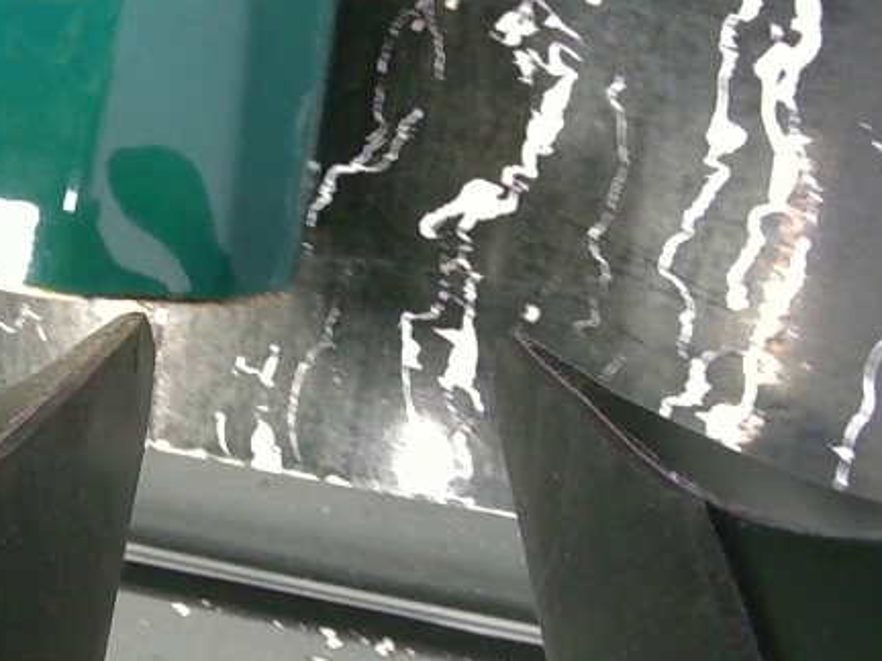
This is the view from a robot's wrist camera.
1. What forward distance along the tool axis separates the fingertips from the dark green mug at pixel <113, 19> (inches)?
0.7 in
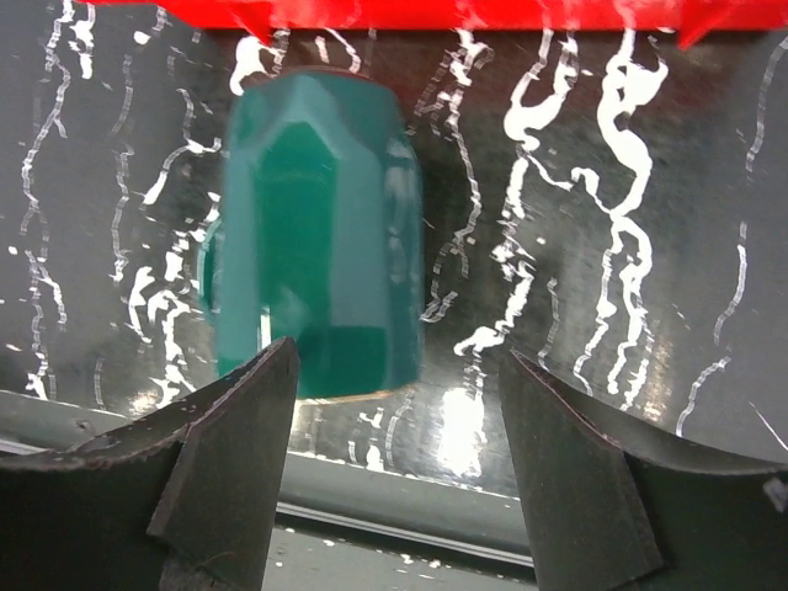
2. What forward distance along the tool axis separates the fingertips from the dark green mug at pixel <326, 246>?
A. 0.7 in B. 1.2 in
B.
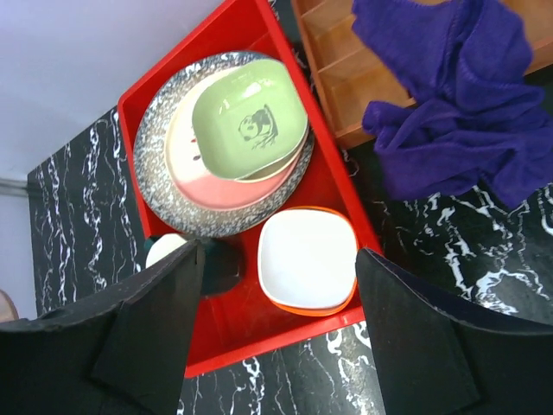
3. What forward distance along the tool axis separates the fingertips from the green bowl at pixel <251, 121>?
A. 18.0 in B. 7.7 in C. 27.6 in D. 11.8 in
D.
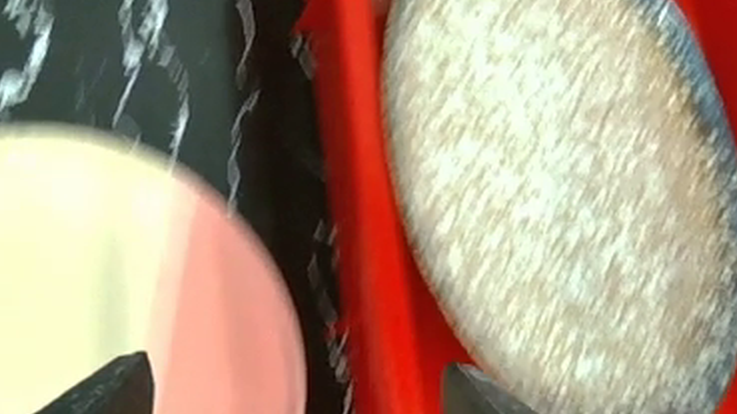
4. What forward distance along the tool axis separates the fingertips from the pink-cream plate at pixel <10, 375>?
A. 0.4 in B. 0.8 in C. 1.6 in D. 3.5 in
D.
